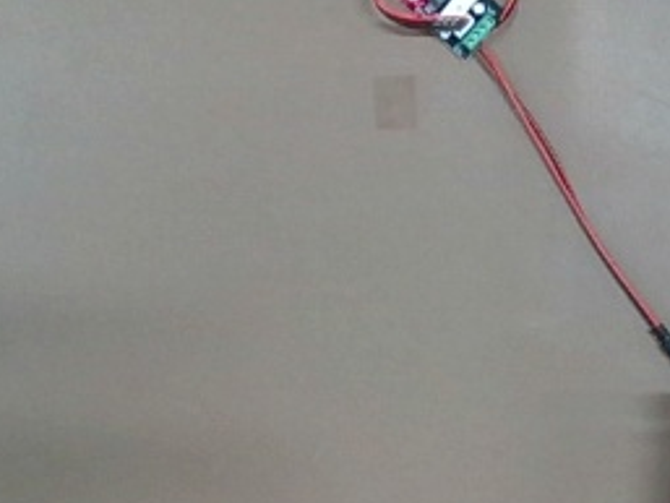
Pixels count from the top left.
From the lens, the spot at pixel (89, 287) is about sixty centimetres away.
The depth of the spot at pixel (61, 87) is fifty-nine centimetres.
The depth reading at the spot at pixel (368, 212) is fifty-nine centimetres.
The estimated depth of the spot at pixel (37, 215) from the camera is sixty centimetres.
